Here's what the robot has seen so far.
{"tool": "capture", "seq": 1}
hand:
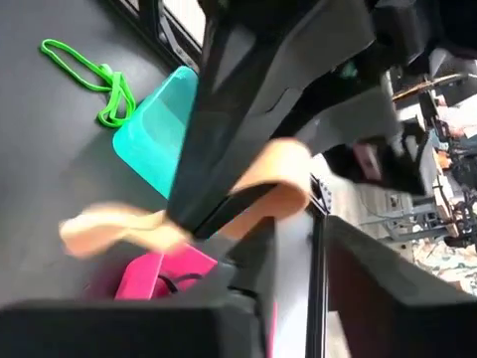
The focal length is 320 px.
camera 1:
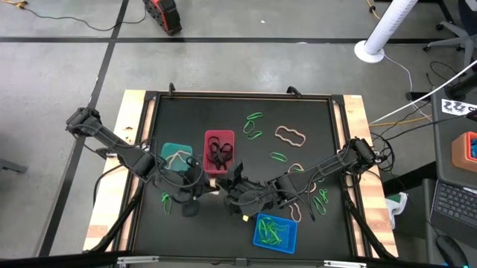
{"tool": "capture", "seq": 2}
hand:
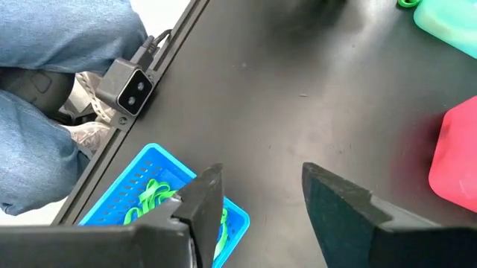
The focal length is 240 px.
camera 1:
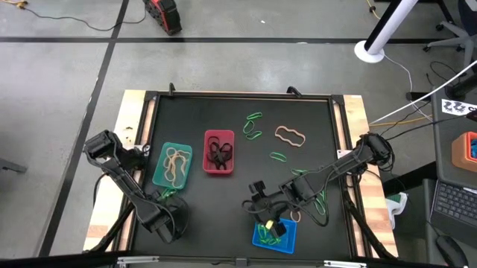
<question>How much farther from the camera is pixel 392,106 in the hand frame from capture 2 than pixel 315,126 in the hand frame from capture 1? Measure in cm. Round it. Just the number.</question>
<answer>18</answer>
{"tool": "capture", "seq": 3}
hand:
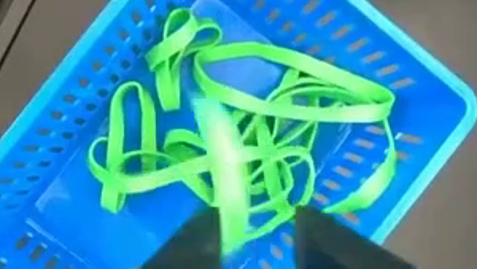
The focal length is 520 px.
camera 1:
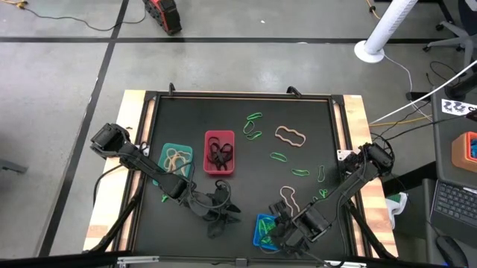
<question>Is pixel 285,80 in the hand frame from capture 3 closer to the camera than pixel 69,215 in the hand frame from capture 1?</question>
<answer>Yes</answer>
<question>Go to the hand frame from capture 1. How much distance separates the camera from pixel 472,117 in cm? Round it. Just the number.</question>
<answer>349</answer>
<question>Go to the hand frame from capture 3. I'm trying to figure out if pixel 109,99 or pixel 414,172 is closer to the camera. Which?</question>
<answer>pixel 414,172</answer>
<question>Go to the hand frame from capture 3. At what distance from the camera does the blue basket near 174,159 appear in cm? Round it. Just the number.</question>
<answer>20</answer>
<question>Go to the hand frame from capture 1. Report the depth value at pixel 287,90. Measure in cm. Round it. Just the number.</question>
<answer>9</answer>
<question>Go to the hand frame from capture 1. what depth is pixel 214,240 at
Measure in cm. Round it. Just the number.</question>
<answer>45</answer>
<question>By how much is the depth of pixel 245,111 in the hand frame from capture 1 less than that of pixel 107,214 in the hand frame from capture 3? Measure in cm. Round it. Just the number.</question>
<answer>12</answer>
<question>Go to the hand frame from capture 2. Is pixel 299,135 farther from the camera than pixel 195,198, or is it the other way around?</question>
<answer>pixel 299,135</answer>
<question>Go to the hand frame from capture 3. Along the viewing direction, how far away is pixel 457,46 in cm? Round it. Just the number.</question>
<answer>23</answer>
